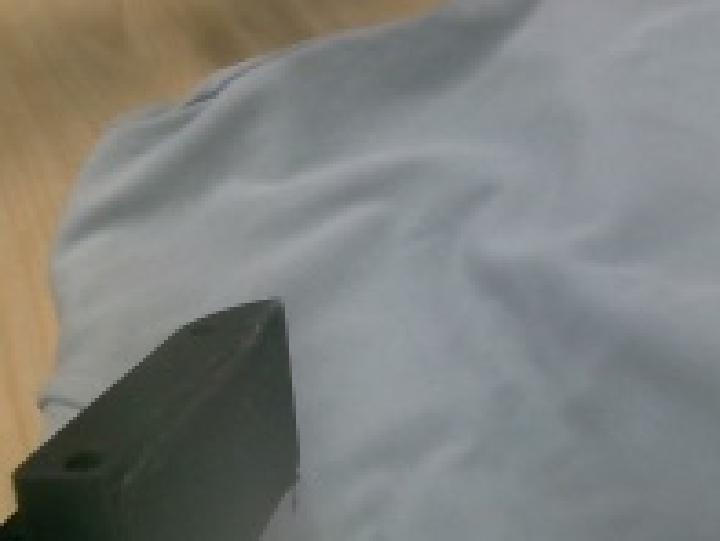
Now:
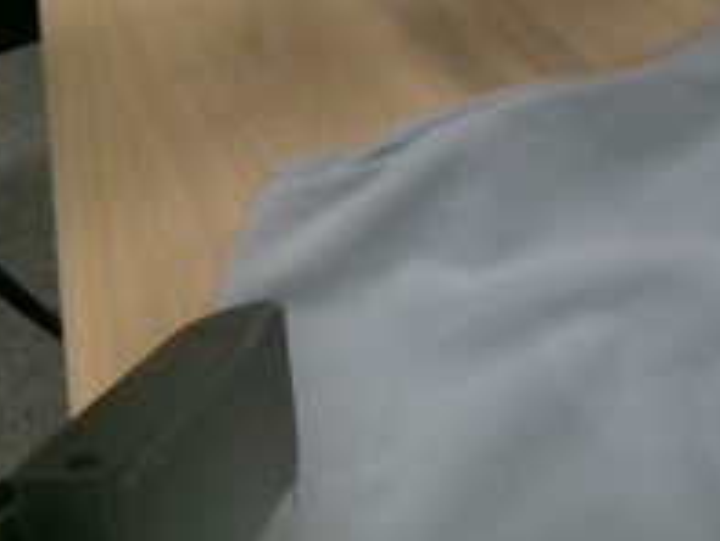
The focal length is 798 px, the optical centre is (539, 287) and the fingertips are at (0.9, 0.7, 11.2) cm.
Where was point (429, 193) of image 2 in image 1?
[238, 125]
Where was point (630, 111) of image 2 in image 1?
[401, 51]
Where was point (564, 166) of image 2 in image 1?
[350, 97]
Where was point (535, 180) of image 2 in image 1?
[326, 110]
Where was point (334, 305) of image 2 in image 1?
[160, 218]
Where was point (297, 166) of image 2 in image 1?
[131, 116]
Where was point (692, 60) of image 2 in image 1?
[453, 7]
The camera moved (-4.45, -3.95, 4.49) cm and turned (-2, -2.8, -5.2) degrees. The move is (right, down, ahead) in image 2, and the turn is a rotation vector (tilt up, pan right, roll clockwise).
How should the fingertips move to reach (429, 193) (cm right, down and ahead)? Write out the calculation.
In image 1: (238, 125)
Lens distortion: small
Without the rotation = (238, 125) rotated by (2, 2.8, 5.2) degrees = (296, 74)
Parallax in x = 296 - 429 = -133 px
Pixels from centre = 296 - 539 = -243 px
Depth = (focal length × move right - pixels from centre × move ahead) / parallax = (798 × (-4.45) - (-243) × 4.49) / (-133) = (-3551.1 - (-1091.07)) / (-133) = -2460.03 / (-133) = 18.5 cm
Right of the camera = (x - centre x) × depth / focal length = (429 - 539) × 18.5 / 798 = -2.6 cm
Down from the camera = (y - centre y) × depth / focal length = (193 - 287) × 18.5 / 798 = -2.2 cm
Offset = (right, down, depth) - fingertips = (-2.6, -2.2, 18.5) - (0.9, 0.7, 11.2) = (-3.5, -2.9, 7.3) cm
Would the fingertips close on that exact spot? no
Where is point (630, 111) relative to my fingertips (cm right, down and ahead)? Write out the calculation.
In image 1: (401, 51)
Lens distortion: small
Without the rotation = (401, 51) rotated by (2, 2.8, 5.2) degrees = (463, 12)
Parallax in x = 463 - 630 = -167 px
Pixels from centre = 463 - 539 = -76 px
Depth = (focal length × move right - pixels from centre × move ahead) / parallax = (798 × (-4.45) - (-76) × 4.49) / (-167) = (-3551.1 - (-341.24)) / (-167) = -3209.86 / (-167) = 19.2 cm
Right of the camera = (x - centre x) × depth / focal length = (630 - 539) × 19.2 / 798 = 2.2 cm
Down from the camera = (y - centre y) × depth / focal length = (111 - 287) × 19.2 / 798 = -4.2 cm
Offset = (right, down, depth) - fingertips = (2.2, -4.2, 19.2) - (0.9, 0.7, 11.2) = (1.3, -4.9, 8.0) cm
Would the fingertips close on that exact spot? no
